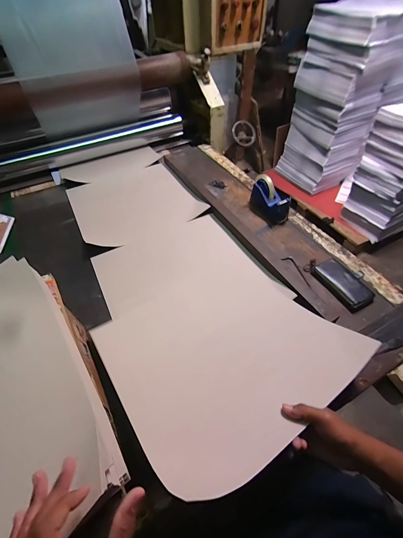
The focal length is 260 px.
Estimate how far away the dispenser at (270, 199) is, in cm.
90.1
